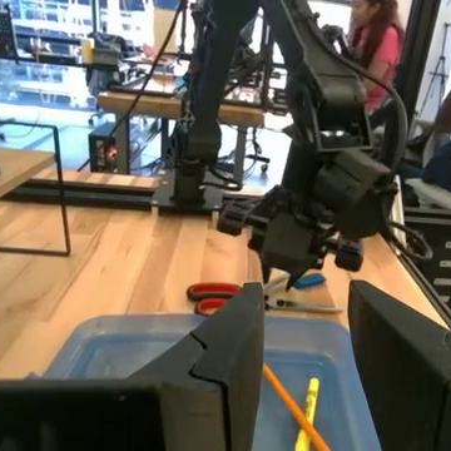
Input: The yellow pencil — how much sideways and how much up or down to line up?
(A) left: 0.031 meters, then down: 0.219 meters
(B) right: 0.031 meters, then down: 0.219 meters
(C) left: 0.031 meters, then up: 0.219 meters
(D) right: 0.031 meters, then up: 0.219 meters
Output: (B)
Input: how much further does the gripper need to advance to be level with the yellow pencil
(A) 0.208 meters
(B) 0.096 meters
Output: (A)
